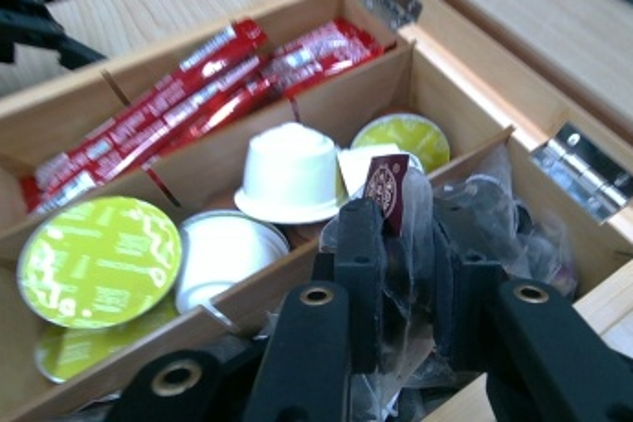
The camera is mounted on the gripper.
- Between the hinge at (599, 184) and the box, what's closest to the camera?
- the hinge
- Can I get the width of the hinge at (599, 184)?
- 2.0 cm
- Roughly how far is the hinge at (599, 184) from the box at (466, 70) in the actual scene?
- 7.8 cm
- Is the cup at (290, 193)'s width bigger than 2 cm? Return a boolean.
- true
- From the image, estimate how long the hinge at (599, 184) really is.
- 3.7 cm
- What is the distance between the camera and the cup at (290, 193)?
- 16.6 cm
